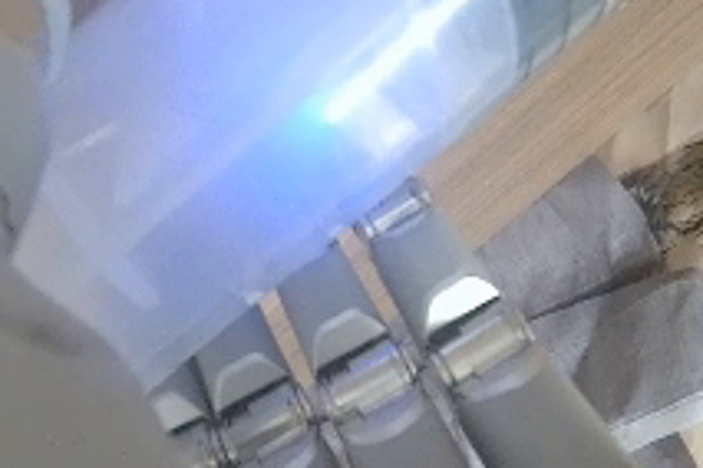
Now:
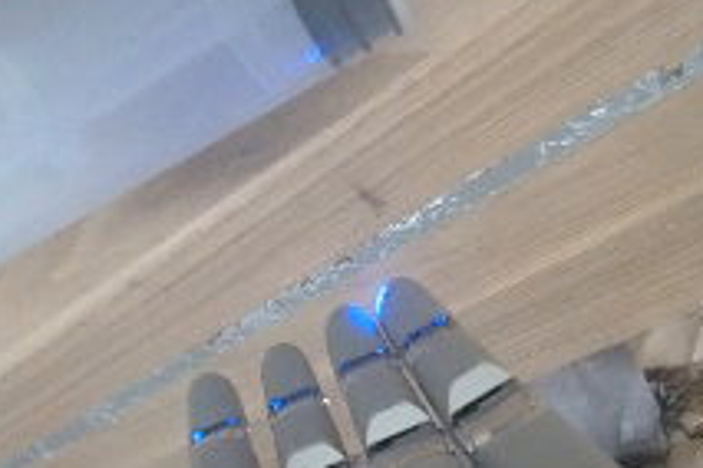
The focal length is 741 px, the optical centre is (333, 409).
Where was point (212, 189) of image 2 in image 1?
hidden
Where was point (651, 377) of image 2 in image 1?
[629, 183]
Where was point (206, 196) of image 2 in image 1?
hidden
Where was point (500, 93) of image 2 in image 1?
out of view
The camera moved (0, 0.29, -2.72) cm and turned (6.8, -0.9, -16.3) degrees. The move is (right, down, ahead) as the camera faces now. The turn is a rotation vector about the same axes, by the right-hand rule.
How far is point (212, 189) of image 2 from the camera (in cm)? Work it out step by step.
Same point in image 1: hidden, so can't triangulate
Depth by eye ≈ 26.1 cm
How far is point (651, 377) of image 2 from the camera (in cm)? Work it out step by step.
Same point in image 1: (629, 183)
Lens distortion: small, but non-square pixels can throw off triangulation
Depth by eye ≈ 49.9 cm
